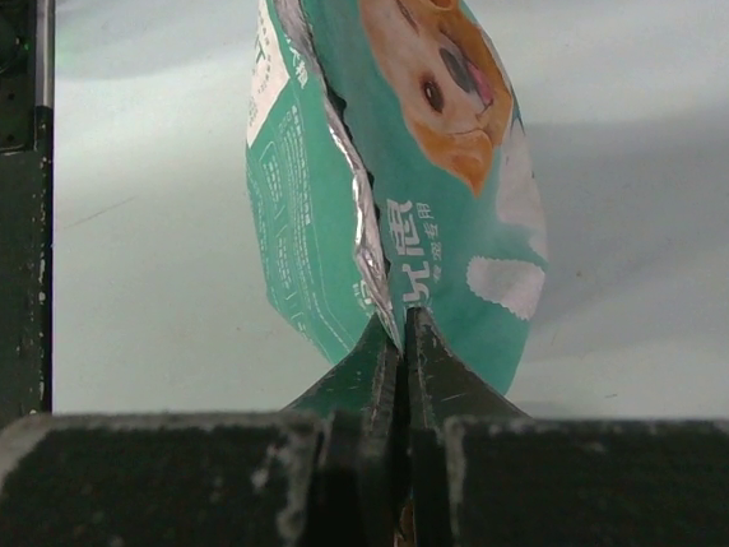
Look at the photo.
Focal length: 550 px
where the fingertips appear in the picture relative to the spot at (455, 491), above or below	above
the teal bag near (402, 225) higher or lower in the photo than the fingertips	higher
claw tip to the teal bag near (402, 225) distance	0.040 m
